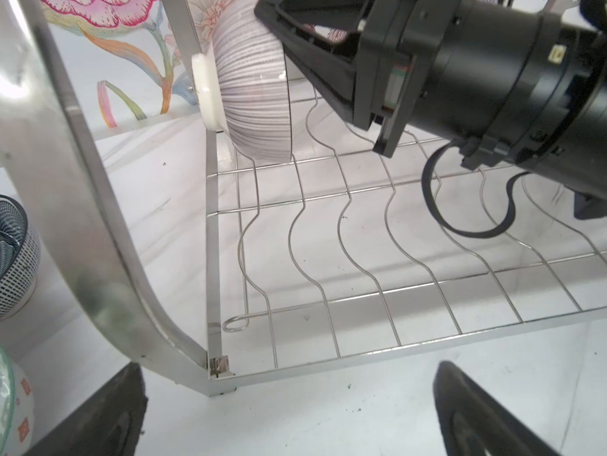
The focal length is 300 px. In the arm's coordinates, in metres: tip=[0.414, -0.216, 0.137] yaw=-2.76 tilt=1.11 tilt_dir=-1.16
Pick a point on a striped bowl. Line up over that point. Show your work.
Striped bowl: at (256, 92)
Where the gripper would land: (300, 418)
Error right in the picture ~ -0.018 m
Error up in the picture ~ 0.148 m
Picture right, in the arm's axes = (cos(yaw), sin(yaw)) = (cos(-2.76), sin(-2.76)) = (-0.928, -0.372)
Picture up, in the arm's axes = (-sin(yaw), cos(yaw)) = (0.372, -0.928)
Move = error right * picture right + error up * picture up = -0.018 * (-0.928, -0.372) + 0.148 * (0.372, -0.928) = (0.072, -0.131) m
Target = tip + move = (0.414, -0.216) + (0.072, -0.131) = (0.486, -0.347) m
Length of the move = sqrt(0.072**2 + (-0.131)**2) = 0.149 m
Lined up already (within 0.02 m)? 0.149 >= 0.02, so no
